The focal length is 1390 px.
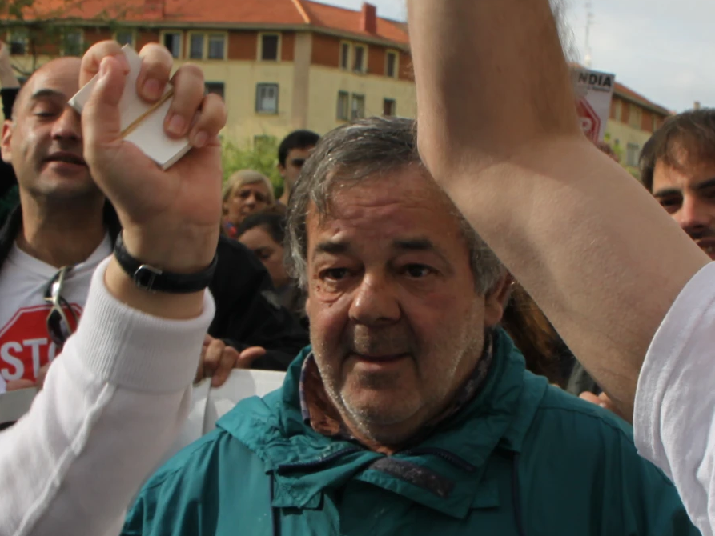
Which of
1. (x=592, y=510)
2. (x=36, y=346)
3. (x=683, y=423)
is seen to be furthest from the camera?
(x=36, y=346)

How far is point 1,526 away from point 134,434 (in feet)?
0.80

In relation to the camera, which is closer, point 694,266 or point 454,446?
point 694,266

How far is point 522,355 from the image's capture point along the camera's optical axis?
2.95m

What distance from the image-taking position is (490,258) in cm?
261

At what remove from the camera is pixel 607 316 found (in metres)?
1.82

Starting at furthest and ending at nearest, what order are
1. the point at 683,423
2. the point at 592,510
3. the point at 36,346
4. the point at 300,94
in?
1. the point at 300,94
2. the point at 36,346
3. the point at 592,510
4. the point at 683,423

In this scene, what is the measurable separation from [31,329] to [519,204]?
254cm

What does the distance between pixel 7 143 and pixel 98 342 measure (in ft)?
9.09

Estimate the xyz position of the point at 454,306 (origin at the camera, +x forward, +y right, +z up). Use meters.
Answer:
(2.52, 0.18, -0.07)

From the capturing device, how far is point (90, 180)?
4235 millimetres

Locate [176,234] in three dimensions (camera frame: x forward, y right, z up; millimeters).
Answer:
(1990, -257, 46)

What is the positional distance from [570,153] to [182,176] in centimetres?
56

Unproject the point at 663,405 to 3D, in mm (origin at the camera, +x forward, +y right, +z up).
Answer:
(1784, 396, -178)

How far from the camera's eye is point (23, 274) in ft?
13.9

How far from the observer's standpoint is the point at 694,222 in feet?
13.2

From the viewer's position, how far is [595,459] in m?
2.40

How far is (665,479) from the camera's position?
7.88 ft

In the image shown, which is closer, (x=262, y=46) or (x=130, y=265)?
(x=130, y=265)

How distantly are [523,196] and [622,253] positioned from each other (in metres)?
0.15

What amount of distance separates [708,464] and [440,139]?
1.87 ft

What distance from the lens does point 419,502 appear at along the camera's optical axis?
2.29 m

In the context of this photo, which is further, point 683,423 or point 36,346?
point 36,346
